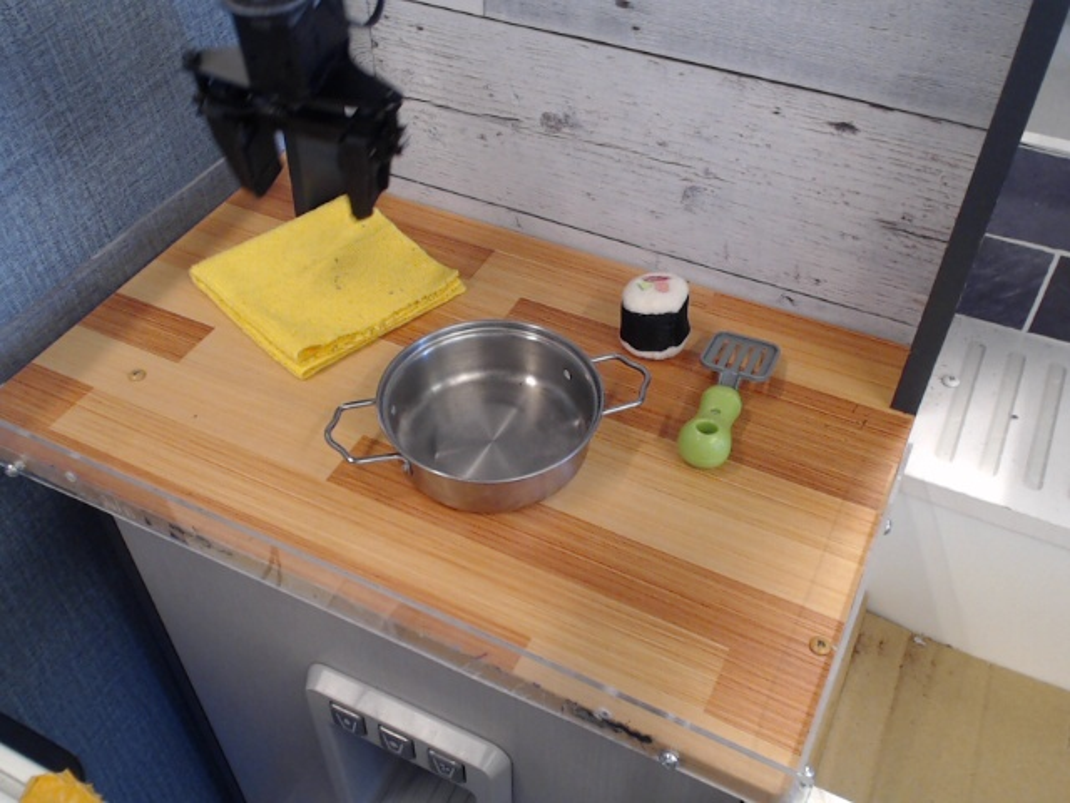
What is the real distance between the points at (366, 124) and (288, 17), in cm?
5.8
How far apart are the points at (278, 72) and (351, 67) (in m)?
0.034
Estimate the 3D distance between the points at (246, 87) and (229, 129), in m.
0.026
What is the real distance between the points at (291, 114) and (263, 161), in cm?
4.4
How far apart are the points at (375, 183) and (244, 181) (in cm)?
7.1
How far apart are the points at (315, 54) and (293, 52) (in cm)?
1.5
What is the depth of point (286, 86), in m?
0.431
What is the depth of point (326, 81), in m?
0.440
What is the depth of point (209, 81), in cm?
45.9
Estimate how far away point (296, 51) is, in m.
0.415
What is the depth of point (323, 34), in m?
0.432
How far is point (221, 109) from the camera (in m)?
0.453
